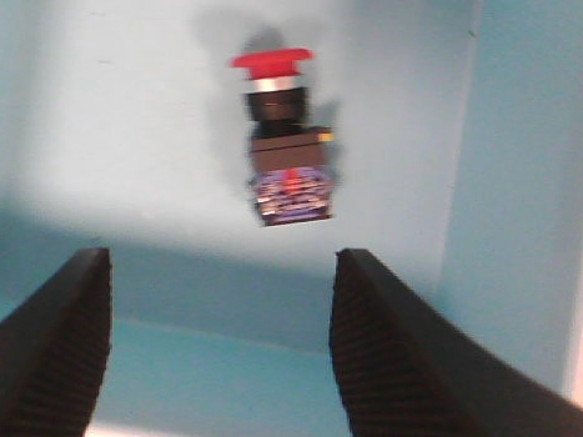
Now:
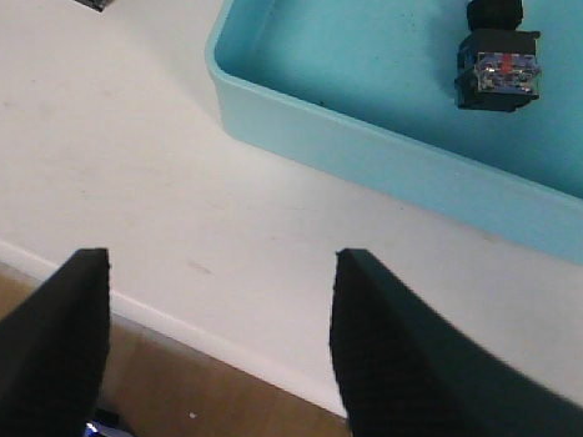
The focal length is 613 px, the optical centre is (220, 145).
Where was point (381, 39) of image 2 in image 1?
[154, 141]
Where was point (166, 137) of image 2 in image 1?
out of view
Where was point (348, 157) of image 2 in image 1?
hidden
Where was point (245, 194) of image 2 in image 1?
hidden
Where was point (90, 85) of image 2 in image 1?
out of view
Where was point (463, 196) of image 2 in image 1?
[231, 402]
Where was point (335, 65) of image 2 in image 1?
[102, 188]
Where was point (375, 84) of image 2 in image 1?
[154, 202]
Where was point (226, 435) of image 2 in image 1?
hidden
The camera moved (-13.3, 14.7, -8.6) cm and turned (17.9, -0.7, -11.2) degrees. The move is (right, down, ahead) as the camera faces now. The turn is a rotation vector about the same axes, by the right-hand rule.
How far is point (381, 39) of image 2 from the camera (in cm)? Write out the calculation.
Same point in image 1: (154, 141)
Lens distortion: small
With the camera's turn undone = (154, 141) rotated by (-17.9, 0.7, 11.2) degrees = (142, 324)
Shift in y = 324 − 39 = 285 px
Pixels from centre = 324 − 145 = 179 px
Depth = (focal length × move down − pixels from centre × move ahead) ÷ shift = (613 × 14.7 − 179 × (-8.6)) ÷ 285 = (9011.1 − (-1539.4)) ÷ 285 = 10550.5 ÷ 285 = 37.0 cm
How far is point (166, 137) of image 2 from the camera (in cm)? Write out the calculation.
Same point in image 1: out of view, so can't triangulate
Depth ≈ 35.1 cm
